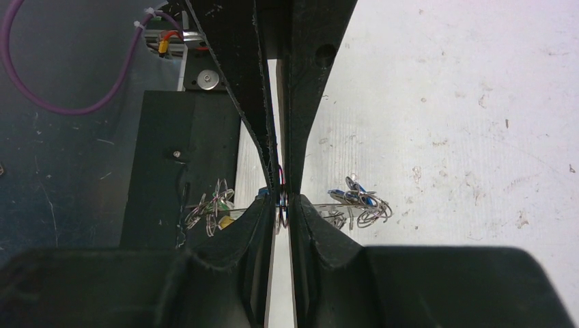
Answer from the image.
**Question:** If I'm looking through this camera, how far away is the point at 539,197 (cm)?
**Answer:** 35.8 centimeters

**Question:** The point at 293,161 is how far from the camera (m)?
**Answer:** 0.136 meters

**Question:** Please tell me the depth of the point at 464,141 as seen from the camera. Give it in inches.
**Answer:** 14.8 inches

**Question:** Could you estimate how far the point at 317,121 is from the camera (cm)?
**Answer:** 38.6 centimeters

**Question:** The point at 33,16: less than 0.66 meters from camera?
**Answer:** Yes

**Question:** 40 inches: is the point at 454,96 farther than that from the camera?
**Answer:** No

